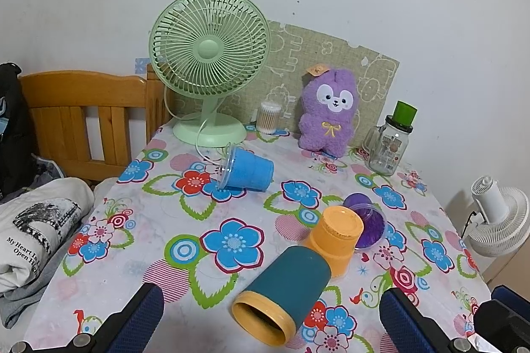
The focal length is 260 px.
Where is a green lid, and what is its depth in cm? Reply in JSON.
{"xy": [404, 114], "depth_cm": 51.3}
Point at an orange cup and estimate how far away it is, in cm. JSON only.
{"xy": [334, 239], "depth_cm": 28.9}
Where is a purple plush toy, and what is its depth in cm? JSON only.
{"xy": [329, 112], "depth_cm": 56.0}
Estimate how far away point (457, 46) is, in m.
0.489
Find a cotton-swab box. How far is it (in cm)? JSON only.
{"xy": [270, 117], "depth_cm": 62.1}
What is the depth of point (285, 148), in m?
0.600
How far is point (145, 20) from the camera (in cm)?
47.1
